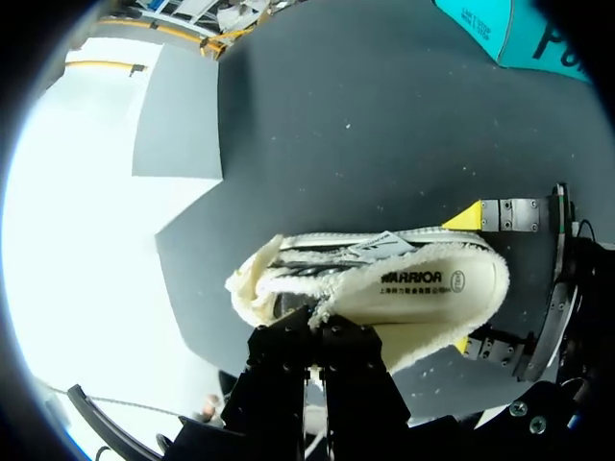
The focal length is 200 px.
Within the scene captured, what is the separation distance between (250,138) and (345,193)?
0.153 m

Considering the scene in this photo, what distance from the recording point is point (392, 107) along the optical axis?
0.501 ft

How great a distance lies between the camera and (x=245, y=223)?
0.256m

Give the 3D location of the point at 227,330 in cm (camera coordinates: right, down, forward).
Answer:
(-15.8, 17.3, 31.9)

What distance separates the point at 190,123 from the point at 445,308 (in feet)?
1.220

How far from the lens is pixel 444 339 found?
0.108 m

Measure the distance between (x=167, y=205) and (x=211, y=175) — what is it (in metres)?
0.115

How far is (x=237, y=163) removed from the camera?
0.254 meters

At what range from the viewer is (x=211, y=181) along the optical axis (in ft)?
0.860

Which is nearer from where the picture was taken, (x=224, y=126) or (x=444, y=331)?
(x=444, y=331)

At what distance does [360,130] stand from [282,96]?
0.378 ft

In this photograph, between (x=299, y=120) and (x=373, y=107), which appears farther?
(x=299, y=120)

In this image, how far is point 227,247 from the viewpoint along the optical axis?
0.922 ft

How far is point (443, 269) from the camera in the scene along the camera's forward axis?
13.1cm

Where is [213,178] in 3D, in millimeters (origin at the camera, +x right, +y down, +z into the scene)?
(-142, -83, 257)

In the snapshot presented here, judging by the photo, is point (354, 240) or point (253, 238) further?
point (253, 238)

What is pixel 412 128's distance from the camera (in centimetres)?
14.8
